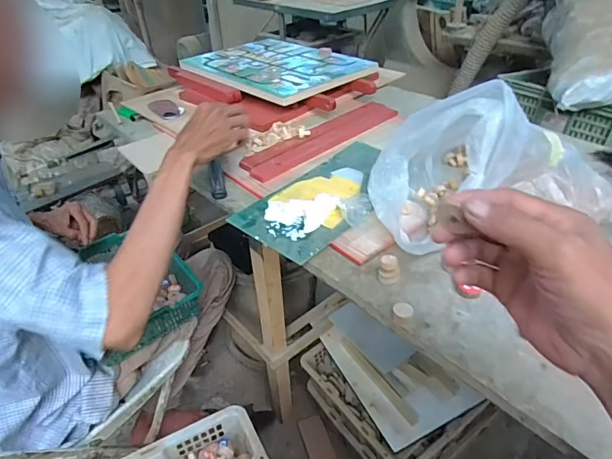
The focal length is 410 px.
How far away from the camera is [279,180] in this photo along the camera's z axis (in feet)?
2.208

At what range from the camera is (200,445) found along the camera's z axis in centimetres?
68.8

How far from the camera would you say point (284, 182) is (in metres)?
0.669

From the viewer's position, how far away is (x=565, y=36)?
1.136 meters

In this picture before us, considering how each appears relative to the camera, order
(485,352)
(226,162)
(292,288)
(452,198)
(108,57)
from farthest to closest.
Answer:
(108,57)
(292,288)
(226,162)
(485,352)
(452,198)

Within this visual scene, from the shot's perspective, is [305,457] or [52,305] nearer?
[52,305]

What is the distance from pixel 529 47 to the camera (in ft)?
5.131

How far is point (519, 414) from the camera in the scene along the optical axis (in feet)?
1.219

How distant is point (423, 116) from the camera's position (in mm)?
556

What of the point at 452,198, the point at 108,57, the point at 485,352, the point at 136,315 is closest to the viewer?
the point at 452,198

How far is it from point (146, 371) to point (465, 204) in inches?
29.75

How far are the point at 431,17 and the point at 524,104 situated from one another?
1091mm

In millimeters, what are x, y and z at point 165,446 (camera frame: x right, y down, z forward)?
(-226, 348, 659)

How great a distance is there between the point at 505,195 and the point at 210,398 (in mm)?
1182

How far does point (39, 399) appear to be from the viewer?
0.676 m

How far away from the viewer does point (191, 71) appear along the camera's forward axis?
96.2 cm

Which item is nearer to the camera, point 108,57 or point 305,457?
point 305,457

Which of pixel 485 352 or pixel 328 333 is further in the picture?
pixel 328 333

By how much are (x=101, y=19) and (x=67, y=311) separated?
157.7 centimetres

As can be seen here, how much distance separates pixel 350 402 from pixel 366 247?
551mm

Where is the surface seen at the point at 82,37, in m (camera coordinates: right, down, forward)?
(-0.859, -0.739, 1.584)

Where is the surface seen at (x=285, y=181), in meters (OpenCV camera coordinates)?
(-0.034, -0.078, 0.670)

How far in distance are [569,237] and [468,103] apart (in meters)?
0.330
